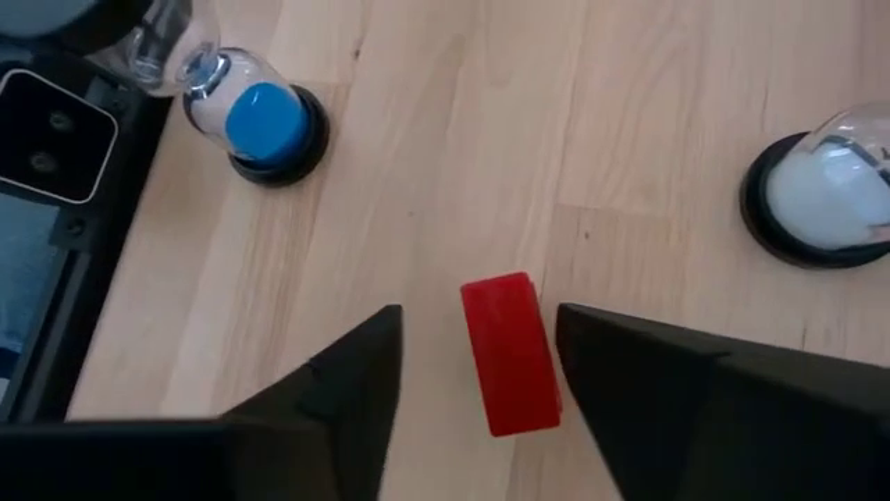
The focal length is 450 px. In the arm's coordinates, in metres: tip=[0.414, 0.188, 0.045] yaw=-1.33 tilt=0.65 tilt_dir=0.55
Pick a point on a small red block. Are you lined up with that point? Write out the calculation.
Small red block: pixel (511, 352)
Where the gripper would land if lowered straight down: (486, 325)
Offset right in the image ≈ 0.006 m
Offset up in the image ≈ -0.007 m
Image right, in the arm's axes = (cos(yaw), sin(yaw)) = (cos(-1.33), sin(-1.33)) = (0.238, -0.971)
Image up, in the arm's axes = (-sin(yaw), cos(yaw)) = (0.971, 0.238)
Move = offset right · image right + offset up · image up = 0.006 · (0.238, -0.971) + (-0.007) · (0.971, 0.238) = (-0.005, -0.007) m
Goal = tip + move = (0.414, 0.188) + (-0.005, -0.007) = (0.409, 0.181) m
Length of the move = √((-0.005)² + (-0.007)²) = 0.009 m
Lined up (within 0.02 m)? 0.009 < 0.02, so yes
